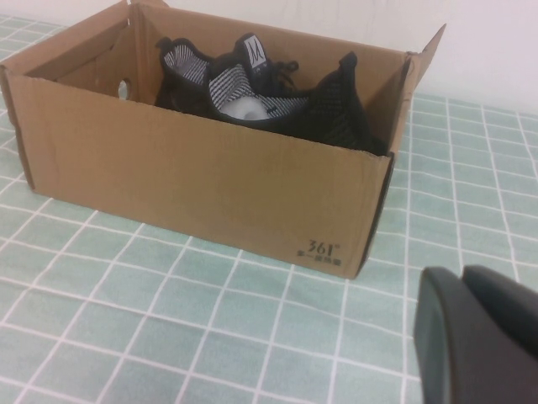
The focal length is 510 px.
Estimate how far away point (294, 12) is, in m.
0.693
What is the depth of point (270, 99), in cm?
48.9
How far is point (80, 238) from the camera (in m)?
0.431
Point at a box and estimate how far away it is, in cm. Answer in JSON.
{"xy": [194, 180], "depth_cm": 41.2}
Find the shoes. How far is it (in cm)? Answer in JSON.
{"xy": [277, 105], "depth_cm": 48.5}
